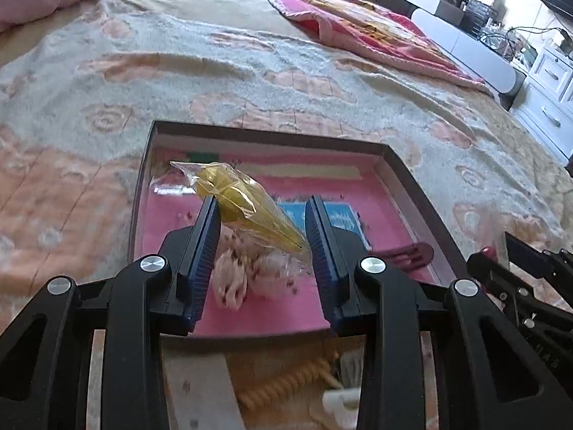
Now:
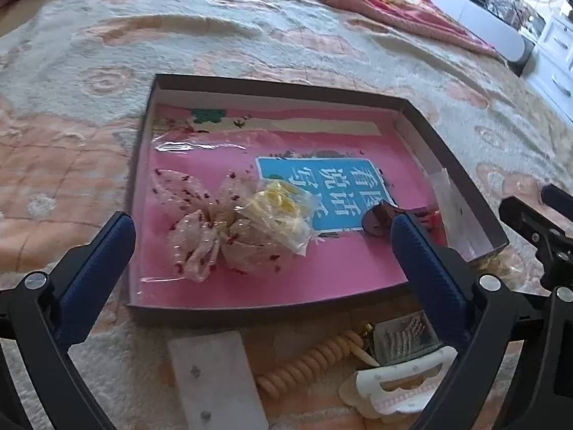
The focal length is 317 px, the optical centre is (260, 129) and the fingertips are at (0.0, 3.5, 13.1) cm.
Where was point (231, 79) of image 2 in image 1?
[224, 127]
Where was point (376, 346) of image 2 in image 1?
[342, 371]
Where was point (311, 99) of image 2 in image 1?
[298, 146]
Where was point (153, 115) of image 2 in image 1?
[151, 158]
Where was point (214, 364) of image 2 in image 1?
[202, 381]
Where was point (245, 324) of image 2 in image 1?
[229, 349]
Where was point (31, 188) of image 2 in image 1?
[40, 220]
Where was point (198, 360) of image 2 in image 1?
[189, 377]
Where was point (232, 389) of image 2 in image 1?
[216, 402]
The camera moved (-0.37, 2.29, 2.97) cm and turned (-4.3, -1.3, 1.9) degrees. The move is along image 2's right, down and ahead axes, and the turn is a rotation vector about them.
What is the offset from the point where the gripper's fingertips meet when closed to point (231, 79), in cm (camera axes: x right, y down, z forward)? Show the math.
In image 1: (224, 127)
Lens distortion: small
With the camera's turn undone = (224, 127) rotated by (4.3, 1.3, -1.9) degrees = (231, 104)
Parallax in y = 104 - 79 = 25 px
Pixels from centre = 104 - 129 = -25 px
Depth = (focal length * move down - pixels from centre * move ahead) / parallax = (317 * 2.29 - (-25) * 2.97) / 25 = (725.93 - (-74.25)) / 25 = 800.18 / 25 = 32.0 cm
Right of the camera = (x - centre x) * depth / focal length = (231 - 260) * 32.0 / 317 = -2.9 cm
Down from the camera = (y - centre y) * depth / focal length = (79 - 129) * 32.0 / 317 = -5.0 cm
Offset = (right, down, depth) - fingertips = (-2.9, -5.0, 32.0) - (0.0, 3.5, 13.1) = (-2.9, -8.5, 18.9) cm
Is that point where the fingertips would close? no
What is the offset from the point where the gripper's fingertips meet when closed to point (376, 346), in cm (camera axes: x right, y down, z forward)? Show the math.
In image 1: (342, 371)
Lens distortion: too large to triangulate
Depth by eye: about 14.5 cm
Right of the camera: about 6.8 cm
Down from the camera: about 12.8 cm
Offset = (right, down, depth) - fingertips = (6.8, 12.8, 14.5) - (0.0, 3.5, 13.1) = (6.8, 9.3, 1.4) cm
Is that point where the fingertips would close? no
